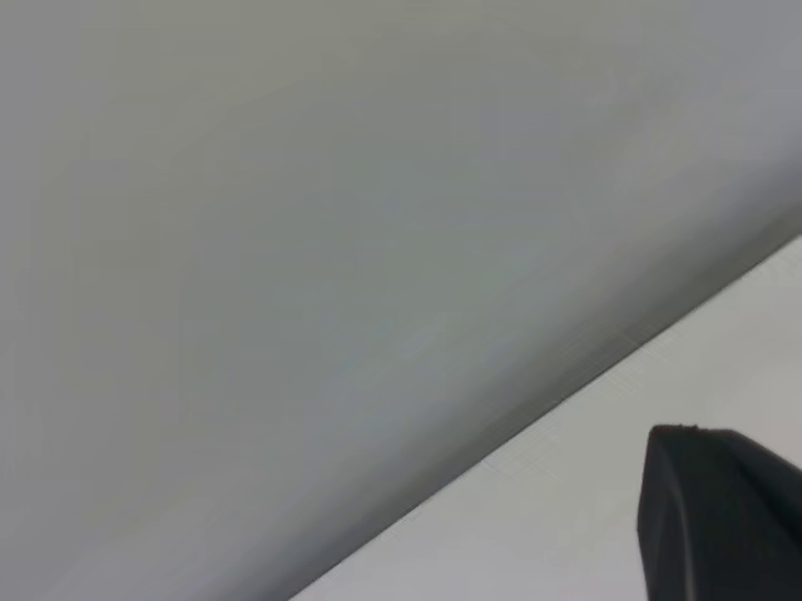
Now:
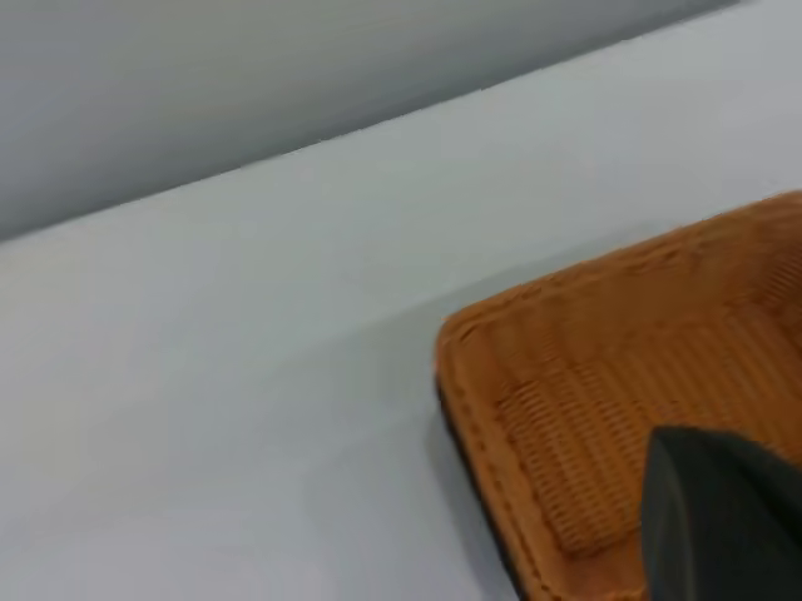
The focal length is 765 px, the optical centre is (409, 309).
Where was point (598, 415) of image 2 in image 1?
out of view
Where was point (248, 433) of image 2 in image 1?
out of view
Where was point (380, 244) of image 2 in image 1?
[615, 554]
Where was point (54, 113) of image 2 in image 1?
[238, 506]
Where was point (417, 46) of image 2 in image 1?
[579, 310]
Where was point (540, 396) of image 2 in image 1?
out of view
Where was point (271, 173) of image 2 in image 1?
[464, 491]
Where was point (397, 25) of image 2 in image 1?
[553, 300]
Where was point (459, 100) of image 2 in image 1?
[642, 349]
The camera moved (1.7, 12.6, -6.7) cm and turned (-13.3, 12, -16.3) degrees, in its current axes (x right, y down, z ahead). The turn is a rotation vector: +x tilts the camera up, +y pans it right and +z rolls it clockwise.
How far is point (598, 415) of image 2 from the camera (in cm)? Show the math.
Match in image 1: out of view, so can't triangulate
Depth by eye ≈ 54.8 cm
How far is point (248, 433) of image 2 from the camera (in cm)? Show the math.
Match in image 1: out of view, so can't triangulate
Depth by eye ≈ 62.2 cm
